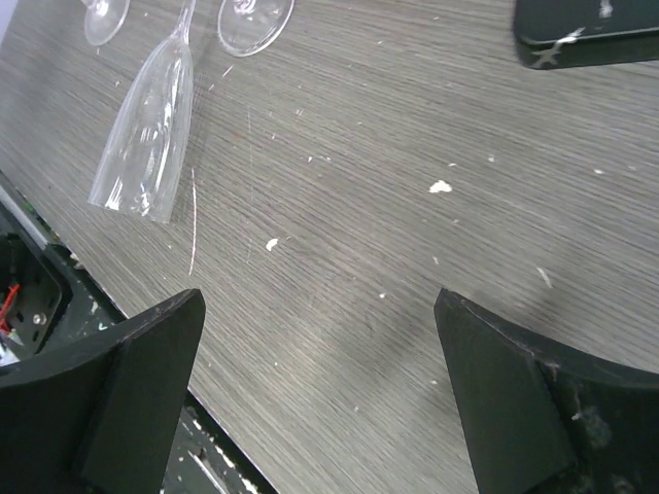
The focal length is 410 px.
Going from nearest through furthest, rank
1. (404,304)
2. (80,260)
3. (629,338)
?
1. (629,338)
2. (404,304)
3. (80,260)

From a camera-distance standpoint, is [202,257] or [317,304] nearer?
[317,304]

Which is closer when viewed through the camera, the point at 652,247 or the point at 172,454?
the point at 652,247

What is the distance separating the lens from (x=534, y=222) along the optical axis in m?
0.182

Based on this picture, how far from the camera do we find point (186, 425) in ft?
0.871

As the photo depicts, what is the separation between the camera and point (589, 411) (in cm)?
6.4

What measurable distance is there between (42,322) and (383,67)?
1.143 ft

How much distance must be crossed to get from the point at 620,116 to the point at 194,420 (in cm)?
28.6

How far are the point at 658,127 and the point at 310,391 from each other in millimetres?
204

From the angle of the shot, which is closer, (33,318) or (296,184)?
(296,184)

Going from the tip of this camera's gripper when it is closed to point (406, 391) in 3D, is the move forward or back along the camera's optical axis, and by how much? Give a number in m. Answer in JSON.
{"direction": "forward", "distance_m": 0.050}

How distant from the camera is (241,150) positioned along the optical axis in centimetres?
27.6

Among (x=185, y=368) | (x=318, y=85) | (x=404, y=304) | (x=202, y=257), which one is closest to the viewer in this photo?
(x=185, y=368)

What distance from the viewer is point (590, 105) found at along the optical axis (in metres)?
0.177

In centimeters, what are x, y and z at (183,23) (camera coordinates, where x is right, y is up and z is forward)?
(-11.3, 18.5, 32.4)

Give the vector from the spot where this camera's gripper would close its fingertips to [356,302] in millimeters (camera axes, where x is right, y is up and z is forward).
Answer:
(20, -9, 70)

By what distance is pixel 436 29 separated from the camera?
0.716 feet

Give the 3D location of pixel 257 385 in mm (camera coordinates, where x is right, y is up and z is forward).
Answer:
(-40, -80, 243)

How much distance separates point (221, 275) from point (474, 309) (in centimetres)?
18.6

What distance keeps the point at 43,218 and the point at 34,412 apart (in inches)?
15.93

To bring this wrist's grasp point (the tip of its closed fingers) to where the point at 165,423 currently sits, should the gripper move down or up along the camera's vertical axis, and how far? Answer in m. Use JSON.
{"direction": "down", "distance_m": 0.031}

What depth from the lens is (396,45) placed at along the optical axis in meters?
0.229

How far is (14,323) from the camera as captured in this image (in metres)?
0.373

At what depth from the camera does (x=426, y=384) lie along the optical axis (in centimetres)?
19.6

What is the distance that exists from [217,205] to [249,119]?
2.45 inches

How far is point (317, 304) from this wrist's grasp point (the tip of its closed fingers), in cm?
8.2

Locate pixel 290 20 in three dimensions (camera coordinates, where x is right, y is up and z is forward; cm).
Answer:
(-2.2, 15.6, 27.0)
